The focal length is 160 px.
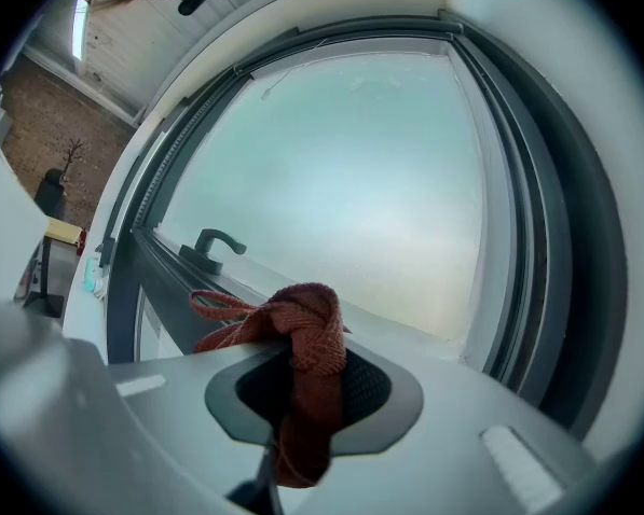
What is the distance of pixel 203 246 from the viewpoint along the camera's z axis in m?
0.234

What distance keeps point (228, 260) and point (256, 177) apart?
0.162 meters

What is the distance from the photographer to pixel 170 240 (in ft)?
1.120

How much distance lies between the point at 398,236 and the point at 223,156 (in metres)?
0.453

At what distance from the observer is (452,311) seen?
14.3 centimetres

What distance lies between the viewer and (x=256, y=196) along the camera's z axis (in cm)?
26.2

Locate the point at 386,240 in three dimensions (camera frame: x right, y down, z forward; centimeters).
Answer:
(7.5, -1.9, 18.3)

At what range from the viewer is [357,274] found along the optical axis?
185 mm

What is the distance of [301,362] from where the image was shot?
7.3cm

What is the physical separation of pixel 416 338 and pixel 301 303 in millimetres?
142

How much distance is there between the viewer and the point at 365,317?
0.562ft

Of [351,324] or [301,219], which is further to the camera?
[301,219]

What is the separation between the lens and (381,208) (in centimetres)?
19.2

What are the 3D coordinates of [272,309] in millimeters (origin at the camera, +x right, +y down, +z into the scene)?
(-27, 29, 86)

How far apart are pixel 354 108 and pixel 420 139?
0.479ft

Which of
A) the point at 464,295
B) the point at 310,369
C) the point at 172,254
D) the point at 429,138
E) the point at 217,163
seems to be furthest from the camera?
the point at 217,163

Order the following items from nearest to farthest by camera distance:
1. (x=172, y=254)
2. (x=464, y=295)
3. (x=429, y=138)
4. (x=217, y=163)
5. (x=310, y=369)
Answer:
(x=310, y=369) → (x=464, y=295) → (x=429, y=138) → (x=172, y=254) → (x=217, y=163)

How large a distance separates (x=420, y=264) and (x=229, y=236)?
23.4 centimetres

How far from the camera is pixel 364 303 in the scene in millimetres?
175

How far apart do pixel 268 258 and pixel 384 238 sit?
0.158 meters

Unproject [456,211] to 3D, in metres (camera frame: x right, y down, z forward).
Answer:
(0.163, -0.054, 0.161)

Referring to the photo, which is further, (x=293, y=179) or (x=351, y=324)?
(x=293, y=179)

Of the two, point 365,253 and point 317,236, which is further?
point 317,236
